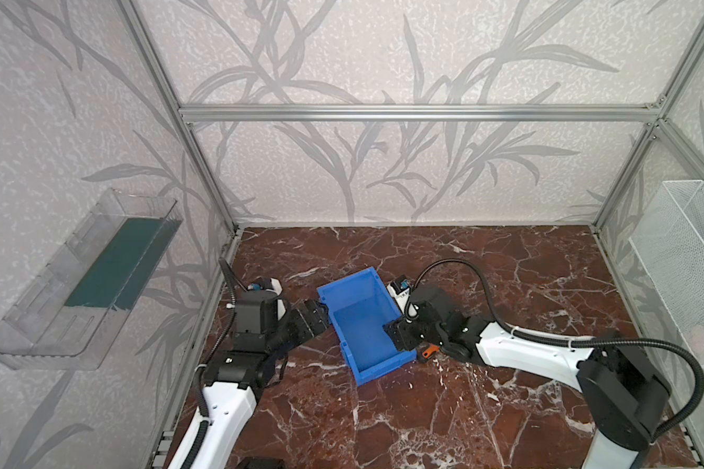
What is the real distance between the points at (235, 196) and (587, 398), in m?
1.075
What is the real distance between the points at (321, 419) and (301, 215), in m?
0.655
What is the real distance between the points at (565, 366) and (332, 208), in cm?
88.9
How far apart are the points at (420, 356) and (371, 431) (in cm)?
19.7
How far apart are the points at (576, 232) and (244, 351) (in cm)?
103.5
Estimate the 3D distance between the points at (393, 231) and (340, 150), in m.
0.300
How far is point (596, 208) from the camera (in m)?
1.236
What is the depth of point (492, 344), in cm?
61.0
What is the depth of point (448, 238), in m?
1.209
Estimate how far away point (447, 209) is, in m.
1.241
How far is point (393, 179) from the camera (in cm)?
115.3
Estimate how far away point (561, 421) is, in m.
0.854
